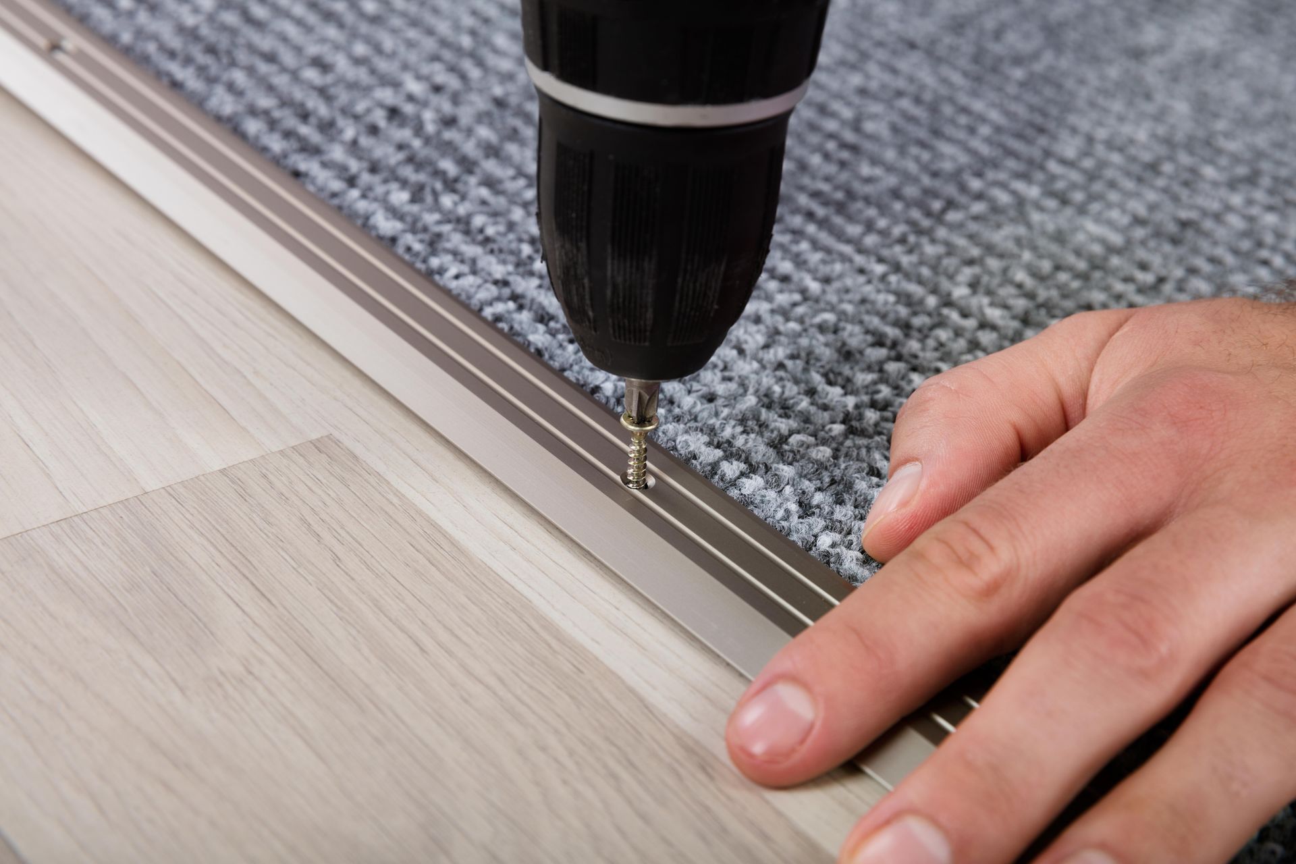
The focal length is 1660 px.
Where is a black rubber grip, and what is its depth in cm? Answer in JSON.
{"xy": [653, 232], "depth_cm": 26.9}
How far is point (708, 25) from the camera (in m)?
0.25
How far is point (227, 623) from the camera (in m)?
0.30
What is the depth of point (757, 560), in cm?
32.9
